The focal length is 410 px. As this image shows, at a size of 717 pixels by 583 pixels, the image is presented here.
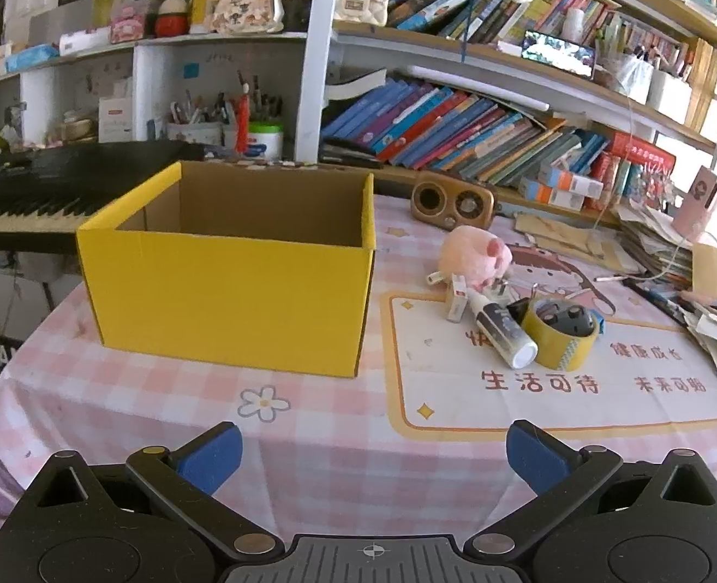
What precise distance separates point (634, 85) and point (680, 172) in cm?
38.5

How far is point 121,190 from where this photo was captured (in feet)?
2.017

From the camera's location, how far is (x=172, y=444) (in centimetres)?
27.9

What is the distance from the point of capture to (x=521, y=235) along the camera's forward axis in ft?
2.348

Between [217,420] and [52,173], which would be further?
[52,173]

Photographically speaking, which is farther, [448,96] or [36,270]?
[36,270]

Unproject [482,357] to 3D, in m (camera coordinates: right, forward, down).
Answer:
(0.122, 0.383, 0.064)

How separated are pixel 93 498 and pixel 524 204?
0.876 m

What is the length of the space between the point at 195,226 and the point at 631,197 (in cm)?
91.1

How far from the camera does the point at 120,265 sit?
0.927ft

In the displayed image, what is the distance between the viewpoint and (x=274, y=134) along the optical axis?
2.653 feet

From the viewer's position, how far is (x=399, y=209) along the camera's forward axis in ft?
2.352

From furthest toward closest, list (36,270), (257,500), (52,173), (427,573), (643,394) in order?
1. (36,270)
2. (52,173)
3. (643,394)
4. (257,500)
5. (427,573)

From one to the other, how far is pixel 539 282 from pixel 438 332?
0.231m

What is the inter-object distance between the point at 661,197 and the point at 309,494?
0.987 m

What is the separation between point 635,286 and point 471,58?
570 mm

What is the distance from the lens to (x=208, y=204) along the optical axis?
0.475 metres

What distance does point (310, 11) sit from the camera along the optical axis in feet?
2.172

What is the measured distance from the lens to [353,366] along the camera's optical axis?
0.330 meters

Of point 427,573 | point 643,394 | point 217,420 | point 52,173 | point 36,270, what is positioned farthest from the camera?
point 36,270

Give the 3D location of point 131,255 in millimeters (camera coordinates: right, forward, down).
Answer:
(-174, 278, -31)

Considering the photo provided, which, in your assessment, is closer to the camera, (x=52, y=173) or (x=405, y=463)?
(x=405, y=463)

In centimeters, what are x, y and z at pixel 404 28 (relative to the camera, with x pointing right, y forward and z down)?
(8.2, 67.5, -51.7)
